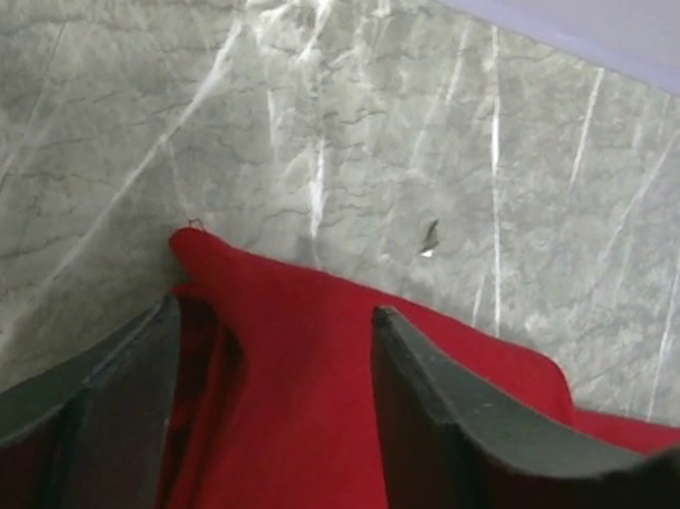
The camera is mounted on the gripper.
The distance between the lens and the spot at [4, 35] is 143 mm.
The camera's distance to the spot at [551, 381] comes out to 289 mm.
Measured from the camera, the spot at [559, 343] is 326 mm away.
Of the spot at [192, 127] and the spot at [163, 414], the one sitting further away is the spot at [192, 127].
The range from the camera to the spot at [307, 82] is 204 mm.
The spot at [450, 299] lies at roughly 265 mm from the camera.
